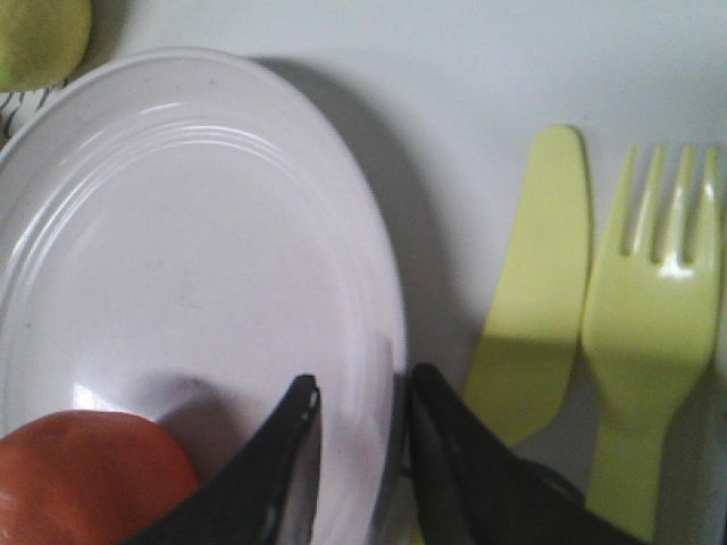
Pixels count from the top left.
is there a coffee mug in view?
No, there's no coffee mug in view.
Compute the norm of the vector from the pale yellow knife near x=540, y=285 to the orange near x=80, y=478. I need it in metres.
0.117
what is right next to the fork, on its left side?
a yellow plastic knife
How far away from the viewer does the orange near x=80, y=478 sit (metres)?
0.130
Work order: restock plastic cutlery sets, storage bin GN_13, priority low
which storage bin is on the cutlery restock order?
GN_13
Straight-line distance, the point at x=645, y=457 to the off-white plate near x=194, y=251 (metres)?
0.140
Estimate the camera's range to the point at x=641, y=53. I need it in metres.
0.138
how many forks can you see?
There is one fork.
